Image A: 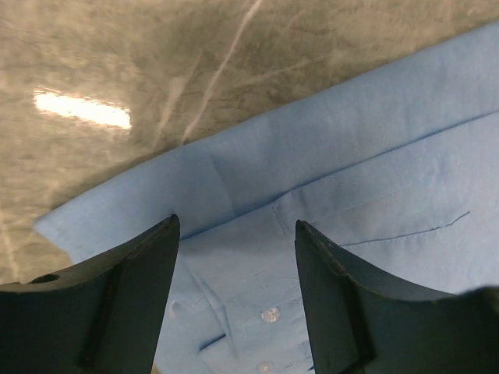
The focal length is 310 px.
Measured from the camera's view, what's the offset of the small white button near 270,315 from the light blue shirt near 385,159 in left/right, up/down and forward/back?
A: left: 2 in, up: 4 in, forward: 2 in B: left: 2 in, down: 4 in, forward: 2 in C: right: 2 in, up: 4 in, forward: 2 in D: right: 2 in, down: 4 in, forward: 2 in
B
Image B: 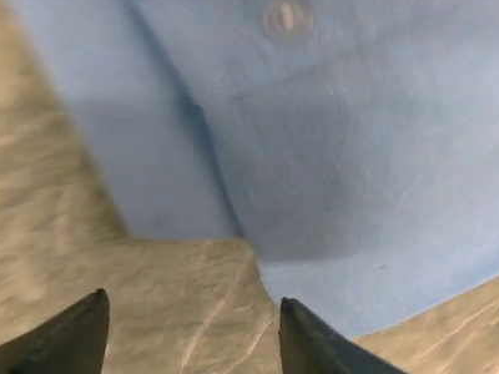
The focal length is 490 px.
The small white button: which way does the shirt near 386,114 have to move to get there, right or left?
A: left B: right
A
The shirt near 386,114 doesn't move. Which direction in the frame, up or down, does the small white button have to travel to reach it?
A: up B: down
B
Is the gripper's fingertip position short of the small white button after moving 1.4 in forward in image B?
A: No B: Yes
B
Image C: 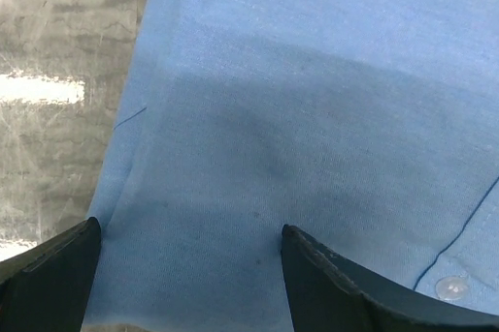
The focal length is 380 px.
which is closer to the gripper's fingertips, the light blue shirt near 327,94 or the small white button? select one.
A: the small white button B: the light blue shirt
B
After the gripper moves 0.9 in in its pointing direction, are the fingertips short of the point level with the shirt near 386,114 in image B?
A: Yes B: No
A
